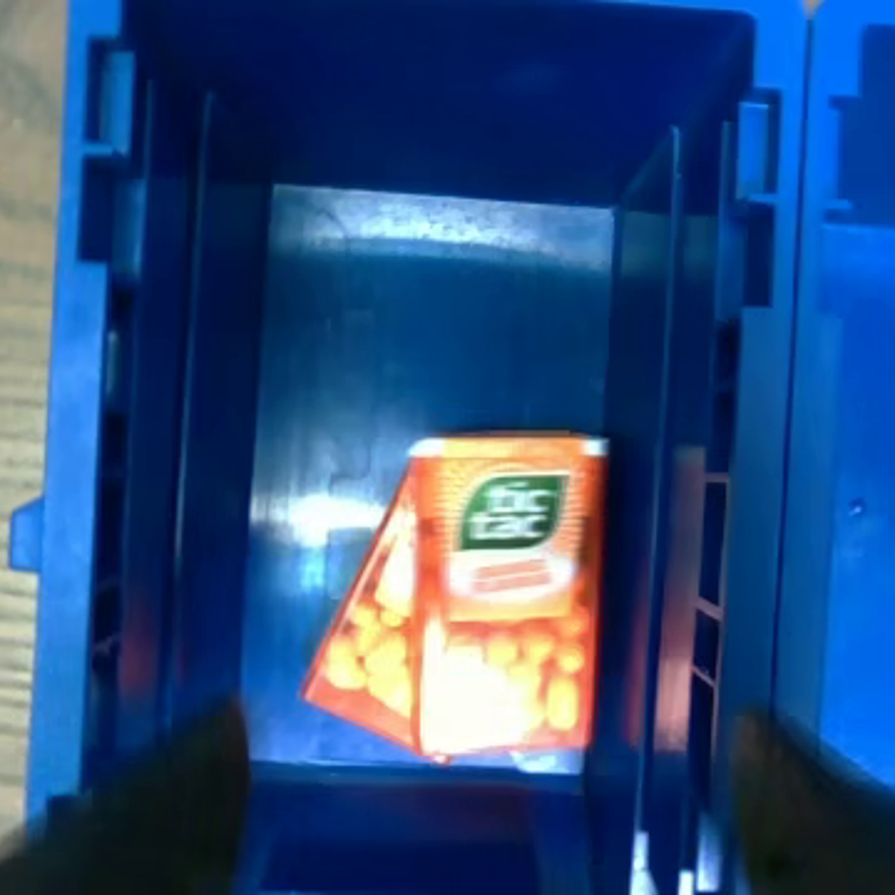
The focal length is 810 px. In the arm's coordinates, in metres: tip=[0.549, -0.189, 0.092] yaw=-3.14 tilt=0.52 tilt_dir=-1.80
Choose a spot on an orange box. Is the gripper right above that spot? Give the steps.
Orange box: at (478, 597)
Spot straight below the gripper: (453, 653)
Gap right in the picture ≈ 0.005 m
Gap up in the picture ≈ 0.010 m
Picture right, in the arm's axes = (cos(yaw), sin(yaw)) = (cos(-3.14), sin(-3.14)) = (-1.000, -0.002)
Picture up, in the arm's axes = (-sin(yaw), cos(yaw)) = (0.002, -1.000)
Move = gap right · picture right + gap up · picture up = 0.005 · (-1.000, -0.002) + 0.010 · (0.002, -1.000) = (-0.005, -0.010) m
Target = tip + move = (0.549, -0.189) + (-0.005, -0.010) = (0.544, -0.199) m
Distance to move = √((-0.005)² + (-0.010)²) = 0.011 m
Lined up (within 0.02 m)? 0.011 < 0.02, so yes
